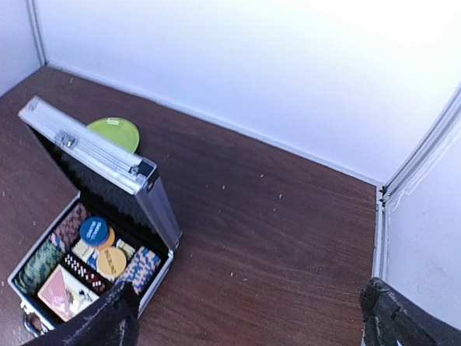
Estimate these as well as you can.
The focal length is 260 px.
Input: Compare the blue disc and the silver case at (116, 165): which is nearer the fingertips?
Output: The silver case
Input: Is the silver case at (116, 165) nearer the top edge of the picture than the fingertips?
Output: Yes
